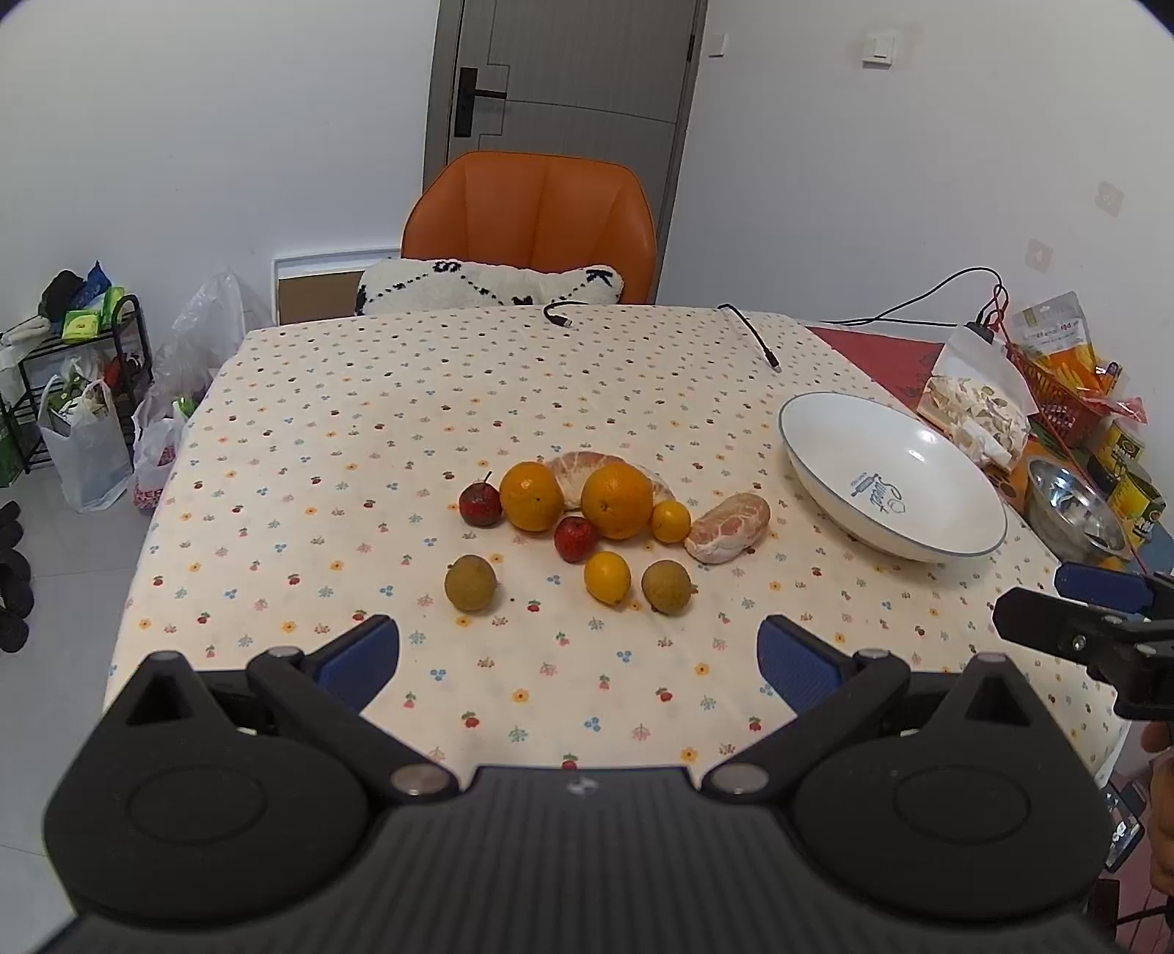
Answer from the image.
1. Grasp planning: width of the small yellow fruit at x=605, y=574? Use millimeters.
24 millimeters
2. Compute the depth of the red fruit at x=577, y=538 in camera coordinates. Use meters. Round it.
0.30 meters
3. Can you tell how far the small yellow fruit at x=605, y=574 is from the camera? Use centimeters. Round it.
27 centimeters
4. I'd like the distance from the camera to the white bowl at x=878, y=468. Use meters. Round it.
0.42 meters
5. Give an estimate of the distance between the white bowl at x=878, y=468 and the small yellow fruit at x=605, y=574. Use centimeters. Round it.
29 centimeters
